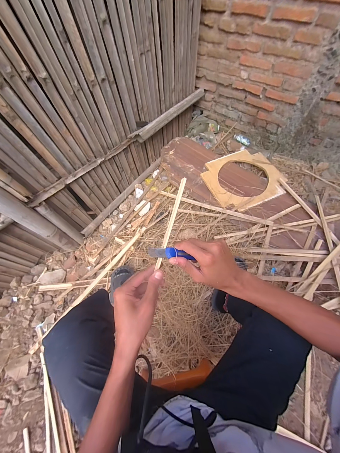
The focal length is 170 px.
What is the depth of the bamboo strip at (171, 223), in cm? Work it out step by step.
Edge pixels: (184, 177), (156, 270)
Real span ≈ 18.5 cm
Span in pixels = √((184 - 156)² + (270 - 177)²) = 97 px
Depth = focal length × real span / span in pixels = 170 × 18.5 / 97 = 32.4 cm
